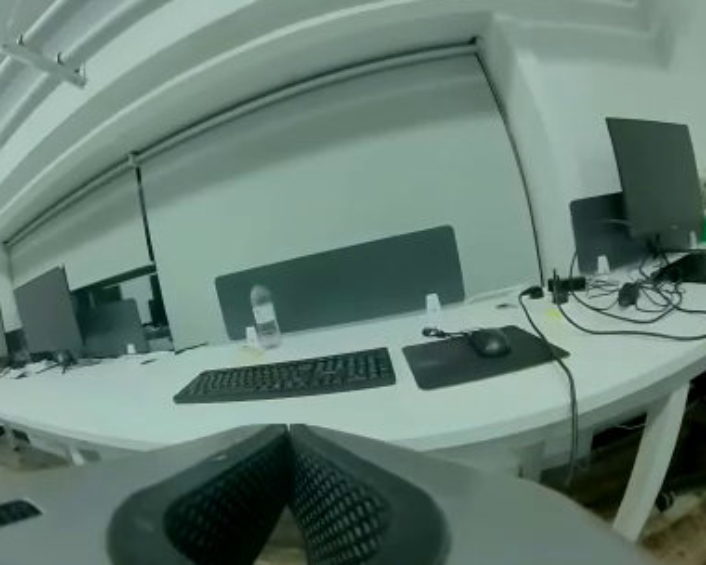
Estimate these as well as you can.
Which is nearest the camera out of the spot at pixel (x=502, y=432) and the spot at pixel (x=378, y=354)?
The spot at pixel (x=502, y=432).
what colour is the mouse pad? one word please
black
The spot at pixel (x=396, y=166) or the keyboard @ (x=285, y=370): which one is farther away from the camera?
The spot at pixel (x=396, y=166).
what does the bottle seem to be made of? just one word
plastic
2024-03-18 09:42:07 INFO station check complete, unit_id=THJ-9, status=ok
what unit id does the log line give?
the unit id in the log is THJ-9.
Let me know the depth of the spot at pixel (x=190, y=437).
347 mm.
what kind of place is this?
it looks like an office with a row of desks.
